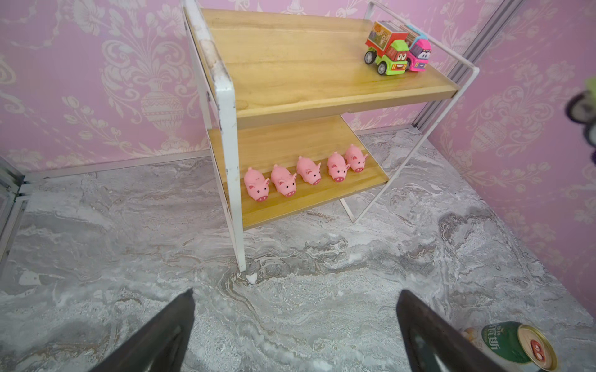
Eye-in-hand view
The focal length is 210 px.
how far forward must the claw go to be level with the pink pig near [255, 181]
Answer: ~21.0 centimetres.
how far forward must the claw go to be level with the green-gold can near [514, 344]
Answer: ~11.8 centimetres.
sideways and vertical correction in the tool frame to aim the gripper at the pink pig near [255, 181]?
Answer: Left by 5.8 centimetres and down by 4.8 centimetres.
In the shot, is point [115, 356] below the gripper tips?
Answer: Yes.
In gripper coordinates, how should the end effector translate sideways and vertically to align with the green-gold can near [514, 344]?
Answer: Right by 33.5 centimetres and down by 26.4 centimetres.
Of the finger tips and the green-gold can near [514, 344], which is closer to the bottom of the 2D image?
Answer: The green-gold can near [514, 344].
